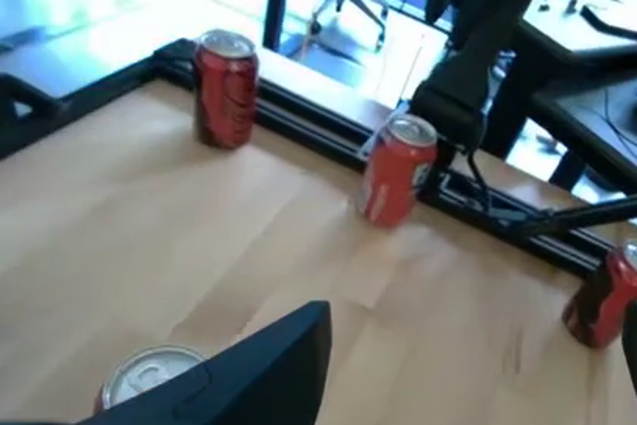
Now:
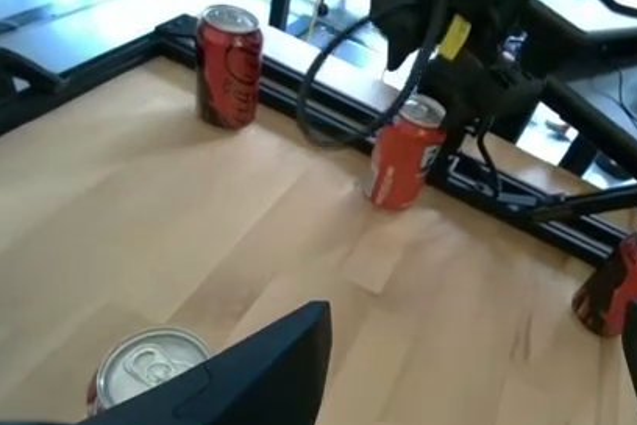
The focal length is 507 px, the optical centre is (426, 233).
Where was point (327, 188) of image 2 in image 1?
[322, 205]
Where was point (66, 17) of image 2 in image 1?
[60, 38]
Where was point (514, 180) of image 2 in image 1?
[504, 196]
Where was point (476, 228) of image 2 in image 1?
[468, 243]
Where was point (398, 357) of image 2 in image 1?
[393, 369]
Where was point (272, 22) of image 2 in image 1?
[266, 42]
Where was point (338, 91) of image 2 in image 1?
[332, 111]
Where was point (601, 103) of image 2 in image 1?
[588, 120]
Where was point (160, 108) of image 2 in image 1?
[158, 129]
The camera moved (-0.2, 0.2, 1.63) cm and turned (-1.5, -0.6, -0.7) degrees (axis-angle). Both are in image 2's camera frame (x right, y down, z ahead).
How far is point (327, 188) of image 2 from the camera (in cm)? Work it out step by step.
Same point in image 1: (322, 205)
Lens distortion: small
Corrected for the turn = (322, 205) rotated by (1.5, 0.6, 0.7) degrees = (328, 190)
Shift in y = 190 - 188 = 2 px, too small to triangulate
Depth by eye ≈ 57.0 cm
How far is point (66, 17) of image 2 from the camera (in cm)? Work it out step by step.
Same point in image 1: (60, 38)
Lens distortion: small
Corrected for the turn = (60, 38) rotated by (1.5, 0.6, 0.7) degrees = (67, 20)
Shift in y = 20 - 17 = 3 px, too small to triangulate
Depth by eye ≈ 196.4 cm
